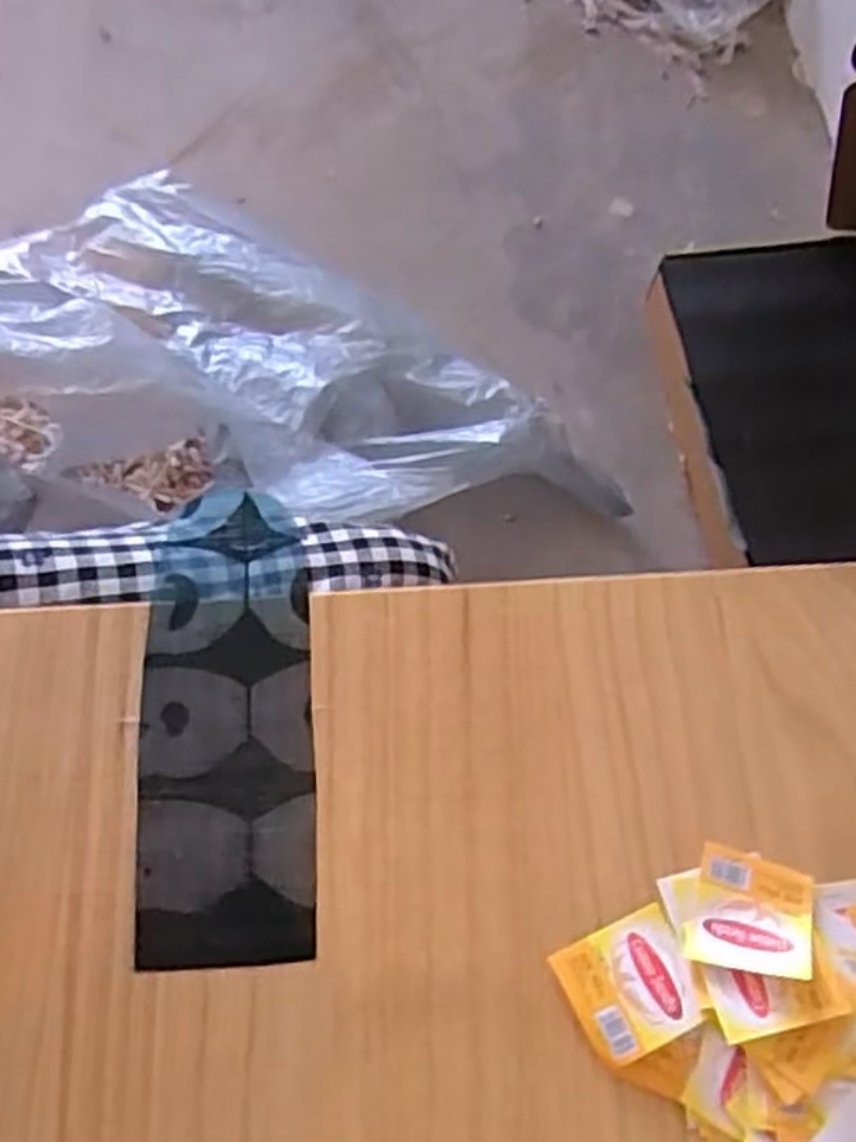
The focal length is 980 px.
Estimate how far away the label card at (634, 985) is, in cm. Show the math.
Edge pixels: (600, 928), (661, 1049)
Actual span ≈ 4.5 cm
Apparent span = √((661 - 600)² + (1049 - 928)²) = 136 px
Distance from the camera = focal length × actual span / apparent span = 980 × 4.5 / 136 = 32.4 cm
